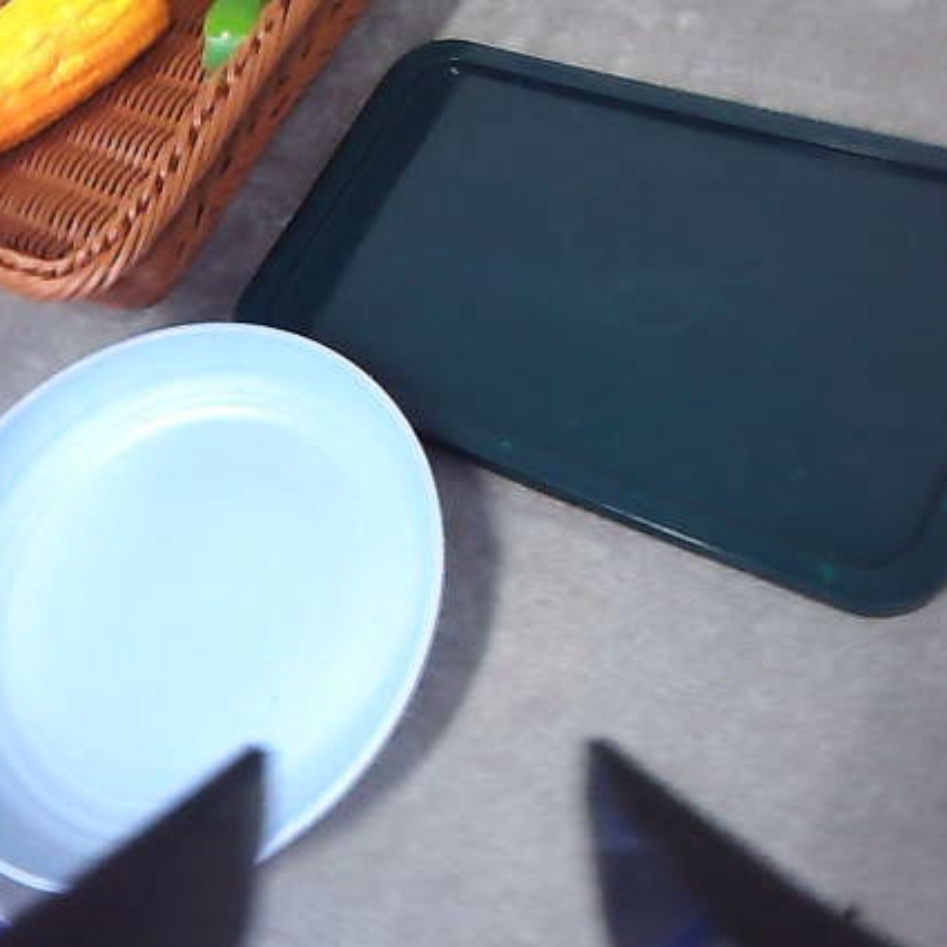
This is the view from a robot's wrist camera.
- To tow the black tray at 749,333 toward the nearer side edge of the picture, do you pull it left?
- no
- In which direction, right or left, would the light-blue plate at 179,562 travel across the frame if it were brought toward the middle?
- right
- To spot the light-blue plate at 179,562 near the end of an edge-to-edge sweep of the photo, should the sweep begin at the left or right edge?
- right
